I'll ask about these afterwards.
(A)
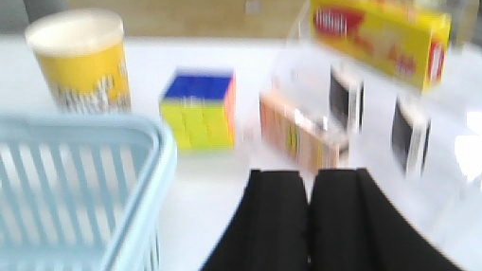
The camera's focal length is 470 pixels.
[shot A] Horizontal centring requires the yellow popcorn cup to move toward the right.
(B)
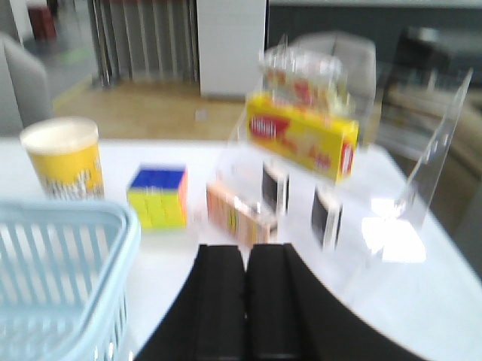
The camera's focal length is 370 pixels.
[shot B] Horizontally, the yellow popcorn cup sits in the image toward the left.
